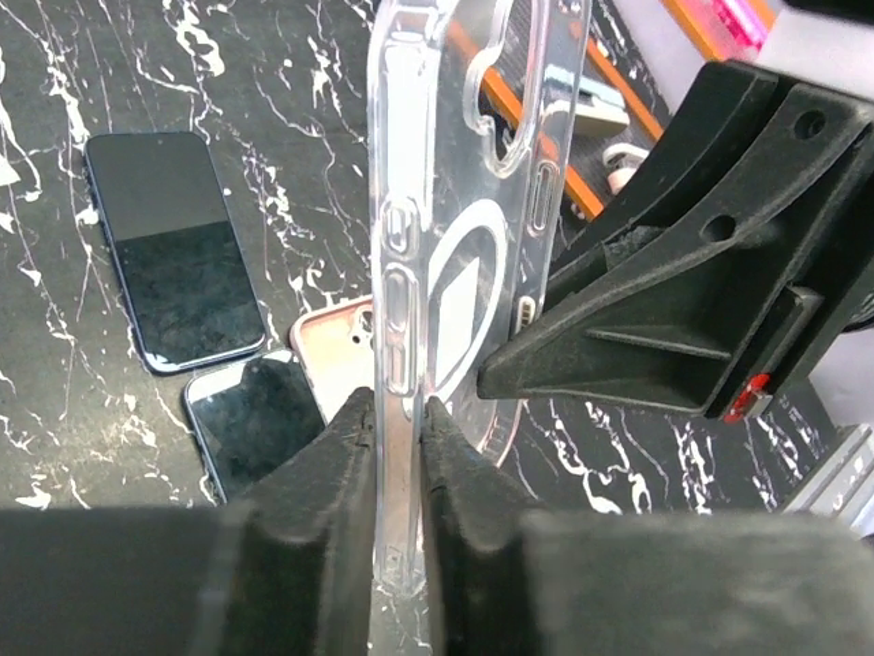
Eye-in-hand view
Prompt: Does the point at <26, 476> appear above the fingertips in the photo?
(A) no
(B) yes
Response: A

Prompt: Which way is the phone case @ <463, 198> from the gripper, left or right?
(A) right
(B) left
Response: A

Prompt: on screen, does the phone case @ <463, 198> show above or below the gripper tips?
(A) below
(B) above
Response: B

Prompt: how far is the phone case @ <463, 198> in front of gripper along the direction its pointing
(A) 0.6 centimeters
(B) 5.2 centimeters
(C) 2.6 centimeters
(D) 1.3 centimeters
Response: C

